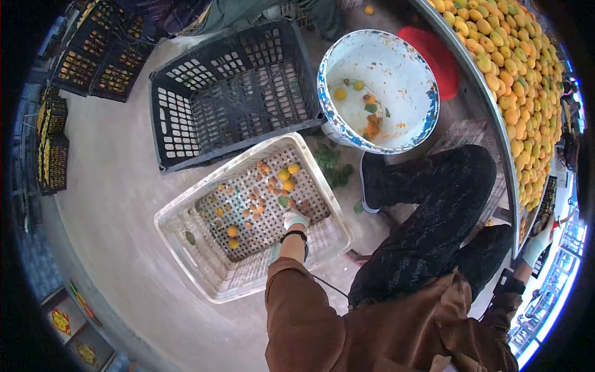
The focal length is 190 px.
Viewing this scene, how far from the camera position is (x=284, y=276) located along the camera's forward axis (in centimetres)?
31.9

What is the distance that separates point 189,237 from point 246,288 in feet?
0.881

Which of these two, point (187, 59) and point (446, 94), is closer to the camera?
point (187, 59)

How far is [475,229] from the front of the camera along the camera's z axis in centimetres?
49.7

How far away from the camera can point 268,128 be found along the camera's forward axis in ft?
2.260

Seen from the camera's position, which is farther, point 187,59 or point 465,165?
point 187,59

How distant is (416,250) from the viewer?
317mm

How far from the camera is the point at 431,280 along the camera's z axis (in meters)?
0.292

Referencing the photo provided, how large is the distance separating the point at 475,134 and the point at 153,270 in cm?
168.8

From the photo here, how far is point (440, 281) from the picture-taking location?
11.06 inches

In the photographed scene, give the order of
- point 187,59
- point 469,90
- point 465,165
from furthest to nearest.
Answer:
point 469,90 → point 187,59 → point 465,165

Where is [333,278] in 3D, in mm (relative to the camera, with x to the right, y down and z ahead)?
(149, 471, 786)

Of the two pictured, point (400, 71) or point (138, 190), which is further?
point (138, 190)

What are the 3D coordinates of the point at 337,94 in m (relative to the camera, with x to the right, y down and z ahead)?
(0.137, -0.312, 0.665)

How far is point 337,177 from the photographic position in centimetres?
72.0

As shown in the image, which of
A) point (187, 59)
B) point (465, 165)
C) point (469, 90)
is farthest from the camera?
point (469, 90)

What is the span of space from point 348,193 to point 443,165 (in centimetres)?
43.3

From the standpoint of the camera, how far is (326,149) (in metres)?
0.705

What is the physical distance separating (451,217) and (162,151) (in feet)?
2.432

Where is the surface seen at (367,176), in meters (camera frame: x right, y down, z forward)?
(0.239, -0.003, 0.665)

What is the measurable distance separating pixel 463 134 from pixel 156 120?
1121mm

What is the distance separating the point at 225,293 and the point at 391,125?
80.9 centimetres

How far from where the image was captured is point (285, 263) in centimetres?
34.1
